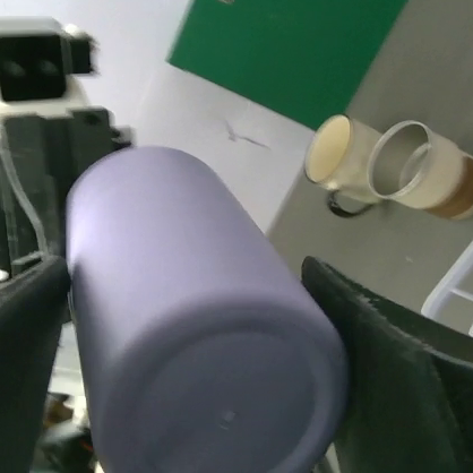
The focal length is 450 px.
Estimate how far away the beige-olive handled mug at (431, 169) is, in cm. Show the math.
True span ≈ 6.8 cm
Edges: (418, 209), (442, 137)
Span in the image = sqrt((442 - 418)^2 + (209 - 137)^2) = 76 px
Distance from the camera = focal length * true span / span in the image = 450 * 6.8 / 76 = 40.3 cm
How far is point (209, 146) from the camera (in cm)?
79.8
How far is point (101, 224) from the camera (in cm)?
14.0
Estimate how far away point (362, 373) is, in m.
0.10
